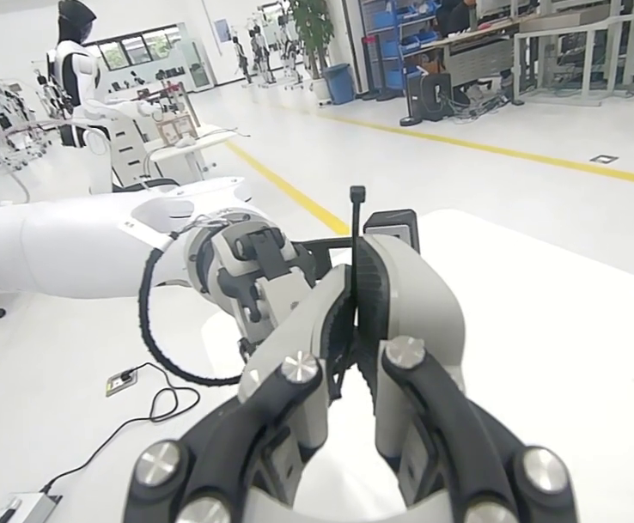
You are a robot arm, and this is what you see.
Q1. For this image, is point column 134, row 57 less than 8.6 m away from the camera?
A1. yes

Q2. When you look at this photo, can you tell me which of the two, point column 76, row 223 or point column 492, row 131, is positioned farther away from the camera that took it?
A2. point column 492, row 131

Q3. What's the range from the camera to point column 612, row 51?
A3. approx. 3.05 m

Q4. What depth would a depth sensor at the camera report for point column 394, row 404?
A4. approx. 0.08 m

